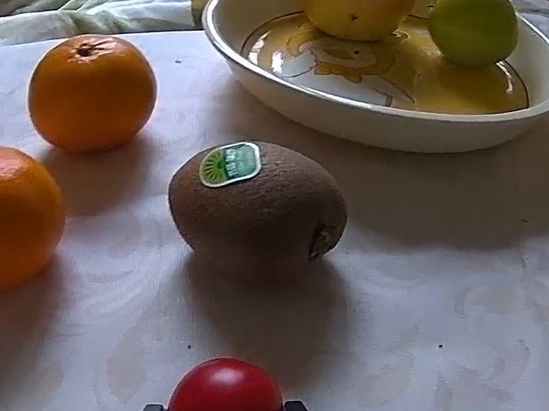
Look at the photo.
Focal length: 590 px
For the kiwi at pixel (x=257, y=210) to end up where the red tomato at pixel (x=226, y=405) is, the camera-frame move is 10 mm to the left, 51 mm down and 44 mm back.
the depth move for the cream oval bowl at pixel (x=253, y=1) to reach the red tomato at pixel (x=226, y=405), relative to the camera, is closer
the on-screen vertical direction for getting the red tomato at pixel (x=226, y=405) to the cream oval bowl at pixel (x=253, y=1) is up
